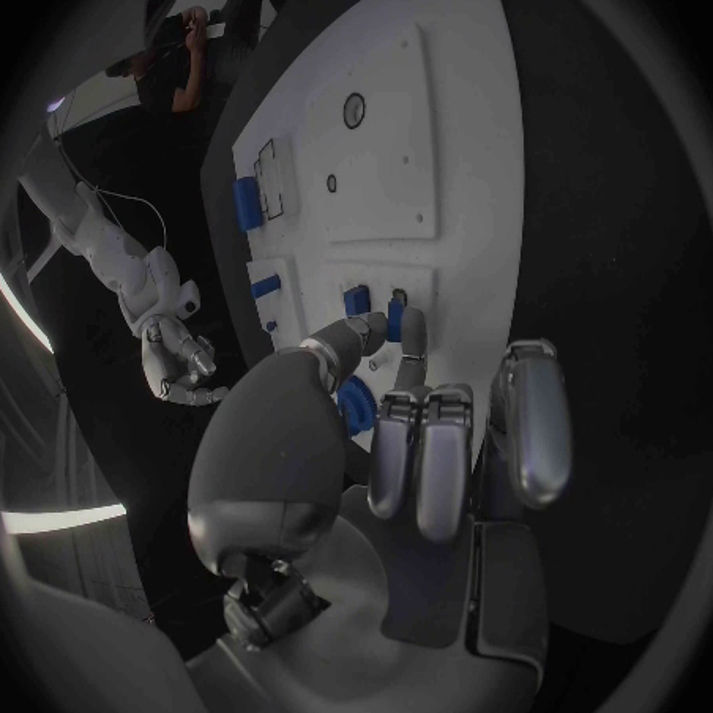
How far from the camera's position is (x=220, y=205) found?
1.306 feet

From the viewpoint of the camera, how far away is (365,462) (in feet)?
1.095

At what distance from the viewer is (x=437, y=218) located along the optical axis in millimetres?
113

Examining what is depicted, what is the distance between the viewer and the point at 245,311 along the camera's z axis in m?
0.497

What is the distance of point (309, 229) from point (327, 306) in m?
0.068

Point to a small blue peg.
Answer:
(396, 319)

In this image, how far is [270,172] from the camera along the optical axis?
18.9cm

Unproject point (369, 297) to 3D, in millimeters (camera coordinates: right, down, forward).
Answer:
(11, -39, 173)

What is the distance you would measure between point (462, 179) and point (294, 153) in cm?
17.2

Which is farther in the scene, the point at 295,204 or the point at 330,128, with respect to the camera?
the point at 295,204

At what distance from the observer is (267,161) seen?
184 mm

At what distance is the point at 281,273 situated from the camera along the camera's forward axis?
0.259m

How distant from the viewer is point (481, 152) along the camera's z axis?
83mm

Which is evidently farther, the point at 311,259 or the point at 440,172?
the point at 311,259

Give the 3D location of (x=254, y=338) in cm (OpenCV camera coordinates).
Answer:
(-26.0, -3.8, 52.0)

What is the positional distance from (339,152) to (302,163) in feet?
0.214

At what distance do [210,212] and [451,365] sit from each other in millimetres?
660

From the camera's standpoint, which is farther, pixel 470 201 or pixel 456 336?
pixel 456 336
